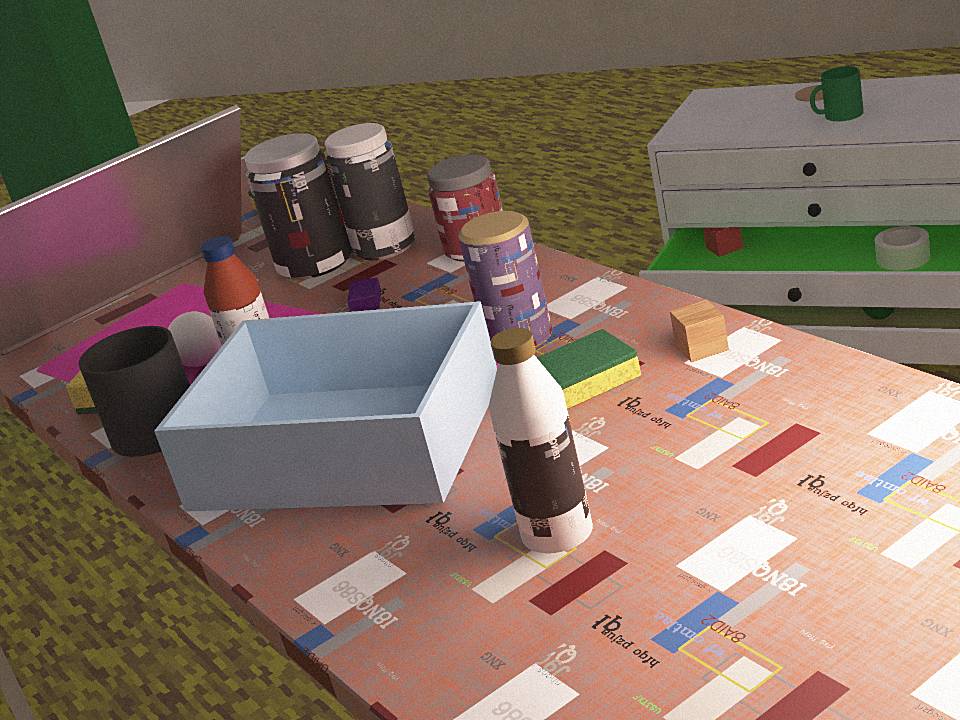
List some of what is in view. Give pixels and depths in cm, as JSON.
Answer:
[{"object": "mug", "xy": [134, 387], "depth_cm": 130.5}, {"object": "jar", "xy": [297, 206], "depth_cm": 157.2}]

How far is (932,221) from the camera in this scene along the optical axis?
288.0cm

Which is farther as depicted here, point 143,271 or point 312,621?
point 143,271

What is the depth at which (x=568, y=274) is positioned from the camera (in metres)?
1.48

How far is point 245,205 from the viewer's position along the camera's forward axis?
1877 mm

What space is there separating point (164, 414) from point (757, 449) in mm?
546

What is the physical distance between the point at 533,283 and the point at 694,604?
430 millimetres

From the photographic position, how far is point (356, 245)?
161.9 centimetres

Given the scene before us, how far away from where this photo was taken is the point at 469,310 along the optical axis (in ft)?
4.19

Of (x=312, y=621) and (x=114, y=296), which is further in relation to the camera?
(x=114, y=296)

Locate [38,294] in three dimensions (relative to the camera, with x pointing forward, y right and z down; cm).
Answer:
(159.2, -48.8, -7.2)

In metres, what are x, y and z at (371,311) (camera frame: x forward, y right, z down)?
(1.307, -0.099, -0.044)

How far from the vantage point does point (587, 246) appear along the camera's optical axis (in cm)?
381.9

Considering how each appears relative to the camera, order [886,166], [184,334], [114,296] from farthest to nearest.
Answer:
[886,166], [114,296], [184,334]

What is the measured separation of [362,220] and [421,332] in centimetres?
32.9

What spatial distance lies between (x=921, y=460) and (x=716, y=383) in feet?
0.69

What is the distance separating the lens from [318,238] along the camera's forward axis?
62.78 inches

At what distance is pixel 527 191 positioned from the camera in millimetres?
4253
